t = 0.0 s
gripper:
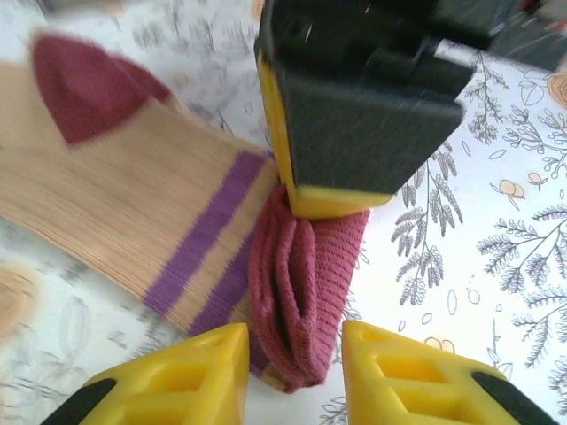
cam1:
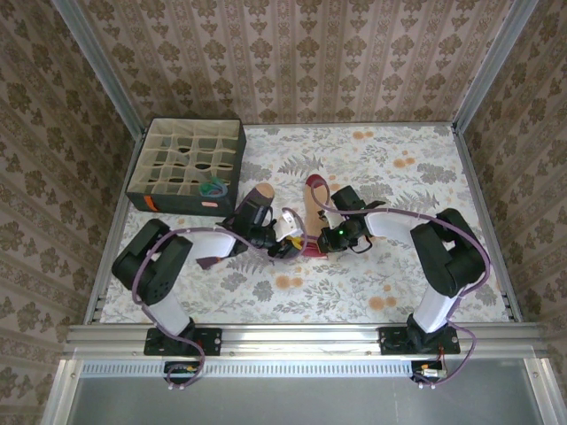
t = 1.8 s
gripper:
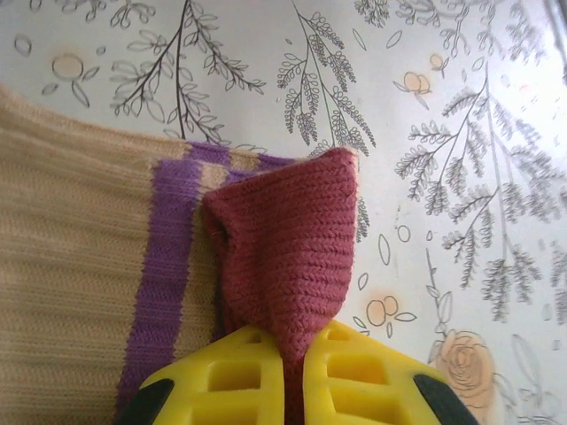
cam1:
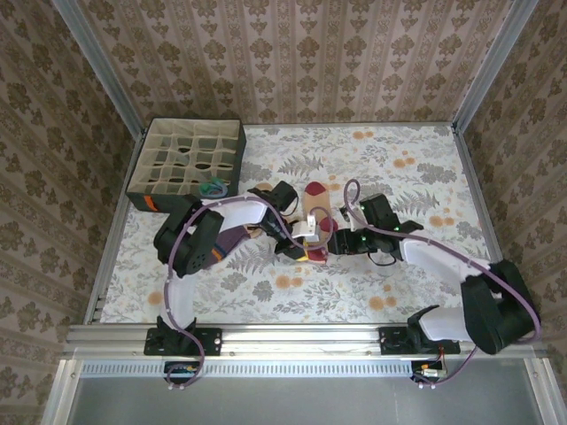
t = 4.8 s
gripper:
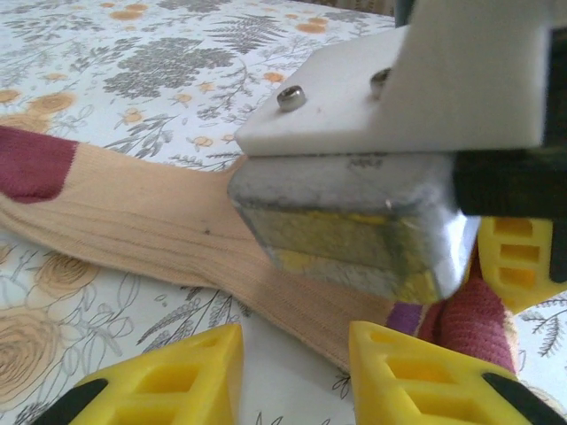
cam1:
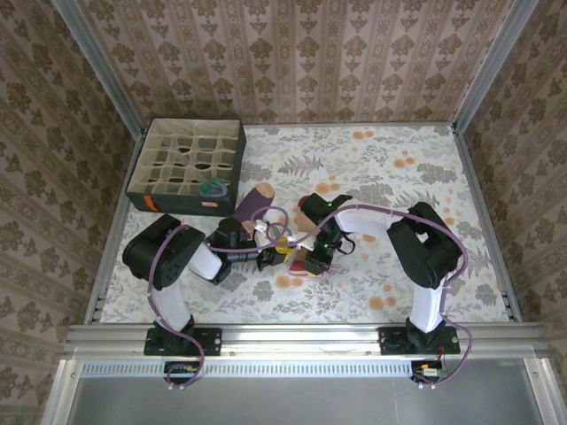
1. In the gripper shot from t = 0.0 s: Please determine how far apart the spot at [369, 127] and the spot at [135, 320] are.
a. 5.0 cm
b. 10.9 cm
b. 10.9 cm
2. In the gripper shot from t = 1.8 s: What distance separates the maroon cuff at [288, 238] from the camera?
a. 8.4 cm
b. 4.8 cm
a. 8.4 cm
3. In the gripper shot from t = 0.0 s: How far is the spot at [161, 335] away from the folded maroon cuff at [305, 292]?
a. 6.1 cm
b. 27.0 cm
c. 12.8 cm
a. 6.1 cm
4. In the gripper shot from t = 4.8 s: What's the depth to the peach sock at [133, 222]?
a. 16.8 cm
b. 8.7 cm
a. 16.8 cm
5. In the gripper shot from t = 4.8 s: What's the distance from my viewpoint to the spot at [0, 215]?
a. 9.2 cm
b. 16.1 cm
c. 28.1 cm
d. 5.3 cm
b. 16.1 cm
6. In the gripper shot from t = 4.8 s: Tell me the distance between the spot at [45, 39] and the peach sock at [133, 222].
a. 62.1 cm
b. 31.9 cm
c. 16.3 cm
b. 31.9 cm
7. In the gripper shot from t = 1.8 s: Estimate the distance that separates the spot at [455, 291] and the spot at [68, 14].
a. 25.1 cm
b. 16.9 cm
b. 16.9 cm
